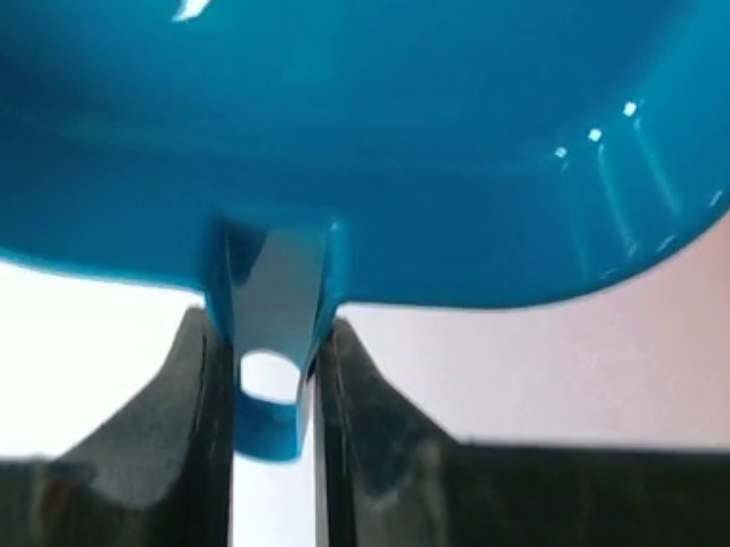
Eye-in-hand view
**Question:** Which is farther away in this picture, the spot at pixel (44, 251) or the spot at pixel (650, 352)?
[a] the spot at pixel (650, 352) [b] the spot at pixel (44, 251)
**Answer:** a

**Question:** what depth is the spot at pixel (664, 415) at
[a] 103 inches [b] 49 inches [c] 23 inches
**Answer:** c

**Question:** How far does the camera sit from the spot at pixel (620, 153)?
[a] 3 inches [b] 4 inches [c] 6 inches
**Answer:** b

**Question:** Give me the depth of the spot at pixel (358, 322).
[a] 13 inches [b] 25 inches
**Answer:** b

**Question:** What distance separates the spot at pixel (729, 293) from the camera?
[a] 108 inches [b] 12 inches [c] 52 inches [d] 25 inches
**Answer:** d

